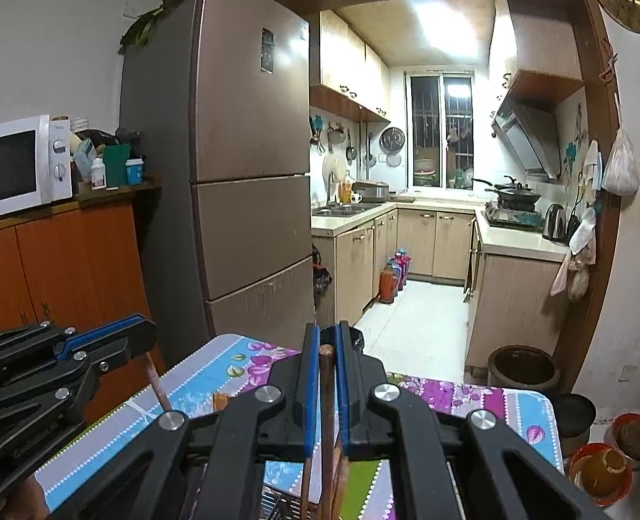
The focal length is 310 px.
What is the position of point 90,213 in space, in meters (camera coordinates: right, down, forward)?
(-0.674, -0.135, 0.718)

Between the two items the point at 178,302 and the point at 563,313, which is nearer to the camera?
the point at 178,302

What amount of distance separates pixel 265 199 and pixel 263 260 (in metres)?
0.208

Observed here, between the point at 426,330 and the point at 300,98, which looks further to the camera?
the point at 426,330

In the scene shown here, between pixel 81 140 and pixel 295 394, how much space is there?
1.133 m

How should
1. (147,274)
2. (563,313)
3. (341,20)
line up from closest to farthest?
(147,274), (563,313), (341,20)

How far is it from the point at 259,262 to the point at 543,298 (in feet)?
4.443

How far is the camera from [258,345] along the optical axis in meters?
0.708

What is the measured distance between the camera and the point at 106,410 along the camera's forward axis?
0.773 m

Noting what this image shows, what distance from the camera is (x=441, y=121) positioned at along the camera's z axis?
299.2cm

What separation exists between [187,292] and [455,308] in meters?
2.214

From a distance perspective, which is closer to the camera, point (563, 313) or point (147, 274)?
point (147, 274)

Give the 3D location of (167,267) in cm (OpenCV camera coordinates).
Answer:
(-52.3, 2.6, 97.4)

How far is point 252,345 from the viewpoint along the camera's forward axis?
70.4 cm

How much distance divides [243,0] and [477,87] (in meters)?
2.921

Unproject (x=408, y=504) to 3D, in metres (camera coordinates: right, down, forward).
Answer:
(0.016, 0.046, 0.043)

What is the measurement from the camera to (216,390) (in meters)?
0.545

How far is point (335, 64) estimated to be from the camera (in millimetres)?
1801

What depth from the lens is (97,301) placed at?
0.767 meters

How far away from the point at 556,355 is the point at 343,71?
226.2 centimetres

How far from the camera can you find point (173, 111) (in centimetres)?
79.1

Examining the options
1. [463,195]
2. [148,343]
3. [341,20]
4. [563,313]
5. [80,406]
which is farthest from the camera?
[463,195]

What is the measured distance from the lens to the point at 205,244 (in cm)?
84.0
